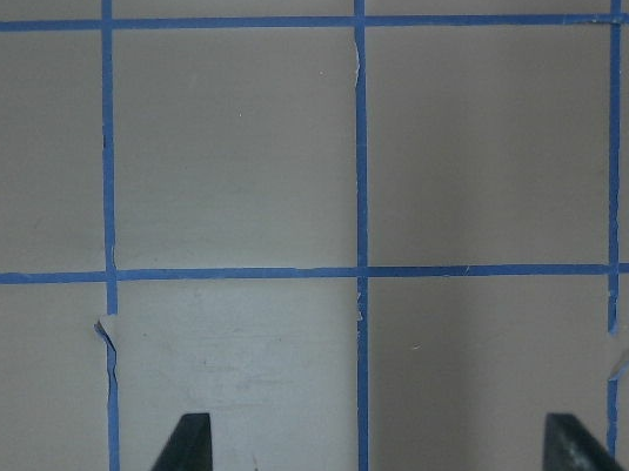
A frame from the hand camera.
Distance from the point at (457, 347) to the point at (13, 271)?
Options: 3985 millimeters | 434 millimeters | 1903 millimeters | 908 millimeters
434 millimeters

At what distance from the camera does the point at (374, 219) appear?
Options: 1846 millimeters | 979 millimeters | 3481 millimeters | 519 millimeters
519 millimeters

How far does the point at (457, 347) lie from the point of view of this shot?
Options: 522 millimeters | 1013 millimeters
522 millimeters

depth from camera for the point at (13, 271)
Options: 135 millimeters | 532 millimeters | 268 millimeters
532 millimeters

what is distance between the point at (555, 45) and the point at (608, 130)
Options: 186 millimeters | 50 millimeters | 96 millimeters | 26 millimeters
96 millimeters

